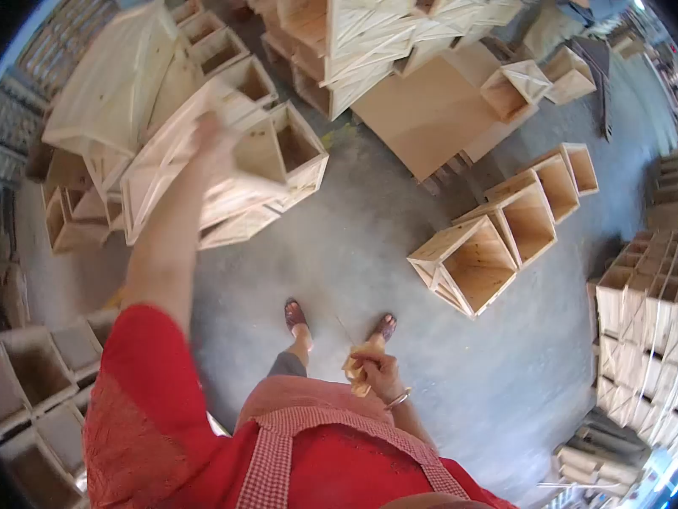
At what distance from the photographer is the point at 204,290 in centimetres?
112.4

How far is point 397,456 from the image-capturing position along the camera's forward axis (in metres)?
0.215

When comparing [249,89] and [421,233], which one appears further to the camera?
[421,233]

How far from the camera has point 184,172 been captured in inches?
12.54

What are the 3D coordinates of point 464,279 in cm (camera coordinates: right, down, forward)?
(53.2, 10.3, 101.0)

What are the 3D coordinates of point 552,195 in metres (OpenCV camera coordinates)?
(0.949, -0.270, 0.852)

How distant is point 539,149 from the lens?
1.141 metres

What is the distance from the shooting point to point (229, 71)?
2.510 ft

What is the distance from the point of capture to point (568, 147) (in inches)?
29.84

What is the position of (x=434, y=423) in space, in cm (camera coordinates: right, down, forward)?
(56.5, 100.9, 124.6)

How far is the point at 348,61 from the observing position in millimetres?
792

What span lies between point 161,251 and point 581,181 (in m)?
1.405

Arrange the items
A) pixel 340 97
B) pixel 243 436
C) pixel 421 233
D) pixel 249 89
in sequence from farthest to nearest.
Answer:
pixel 421 233 > pixel 340 97 > pixel 249 89 > pixel 243 436

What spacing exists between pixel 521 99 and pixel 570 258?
102.2cm

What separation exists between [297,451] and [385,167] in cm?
119.0

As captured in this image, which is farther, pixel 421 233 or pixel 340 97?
pixel 421 233

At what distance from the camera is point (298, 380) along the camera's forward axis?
0.692 metres

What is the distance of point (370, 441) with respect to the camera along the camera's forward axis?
225 millimetres

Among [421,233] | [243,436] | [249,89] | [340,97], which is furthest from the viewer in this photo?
[421,233]

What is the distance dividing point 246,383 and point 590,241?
2346 millimetres

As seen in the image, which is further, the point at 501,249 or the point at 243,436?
the point at 501,249

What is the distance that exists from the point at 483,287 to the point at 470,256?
0.179 metres

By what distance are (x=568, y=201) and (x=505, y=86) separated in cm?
69.0
